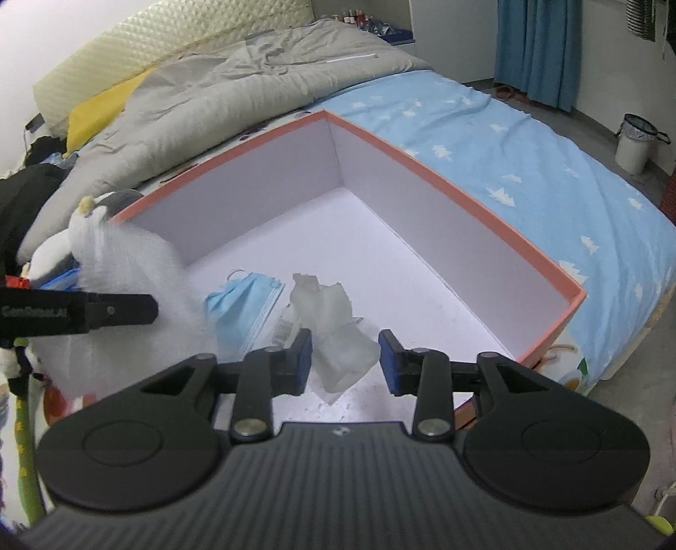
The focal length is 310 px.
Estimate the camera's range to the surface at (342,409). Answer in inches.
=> 9.2 in
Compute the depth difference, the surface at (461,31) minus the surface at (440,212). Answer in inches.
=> 48.8 in
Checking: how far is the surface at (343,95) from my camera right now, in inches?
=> 26.1 in
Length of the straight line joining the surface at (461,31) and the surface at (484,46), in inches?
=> 9.9 in
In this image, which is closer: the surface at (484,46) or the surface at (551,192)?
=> the surface at (551,192)
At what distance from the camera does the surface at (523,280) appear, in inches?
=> 7.1 in
